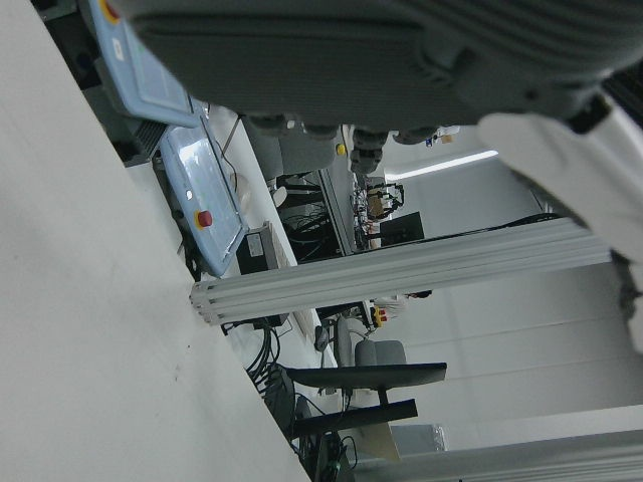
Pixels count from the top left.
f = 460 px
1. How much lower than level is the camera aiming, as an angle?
12°
